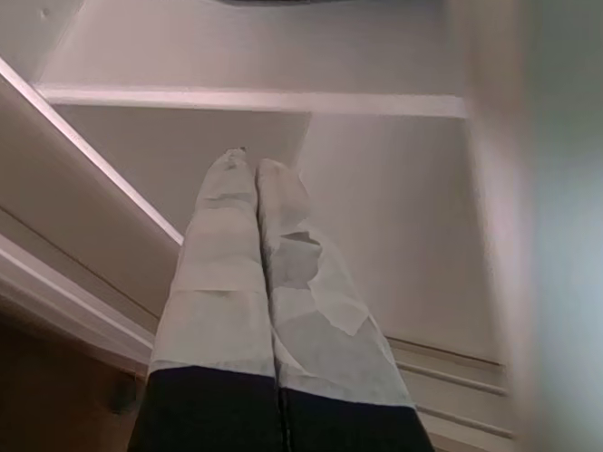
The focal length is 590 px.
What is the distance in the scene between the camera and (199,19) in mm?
391

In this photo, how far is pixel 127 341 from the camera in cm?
64.2

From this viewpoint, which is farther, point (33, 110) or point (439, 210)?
point (439, 210)

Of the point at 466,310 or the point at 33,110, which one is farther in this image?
the point at 466,310

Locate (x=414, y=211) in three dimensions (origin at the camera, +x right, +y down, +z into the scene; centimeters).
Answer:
(13.8, -1.9, 77.5)

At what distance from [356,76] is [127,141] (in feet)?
0.911

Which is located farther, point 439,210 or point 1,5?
point 439,210

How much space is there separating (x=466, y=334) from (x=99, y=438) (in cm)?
53.8

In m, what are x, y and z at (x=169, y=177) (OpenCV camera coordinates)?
(-0.136, -0.051, 0.589)

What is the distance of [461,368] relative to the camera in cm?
68.3

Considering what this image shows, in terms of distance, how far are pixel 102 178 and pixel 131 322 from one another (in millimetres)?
163

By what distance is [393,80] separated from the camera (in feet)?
1.035

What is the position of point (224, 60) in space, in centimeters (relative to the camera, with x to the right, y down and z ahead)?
(-4.9, -10.5, 36.4)

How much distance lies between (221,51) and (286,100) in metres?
0.064

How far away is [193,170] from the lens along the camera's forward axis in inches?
24.58

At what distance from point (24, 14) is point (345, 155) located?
20.05 inches

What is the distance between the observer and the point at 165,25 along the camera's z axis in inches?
15.78

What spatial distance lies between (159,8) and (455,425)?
510 millimetres

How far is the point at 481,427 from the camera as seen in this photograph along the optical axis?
646mm

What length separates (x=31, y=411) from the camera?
851 mm

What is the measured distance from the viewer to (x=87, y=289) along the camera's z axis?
0.532 meters
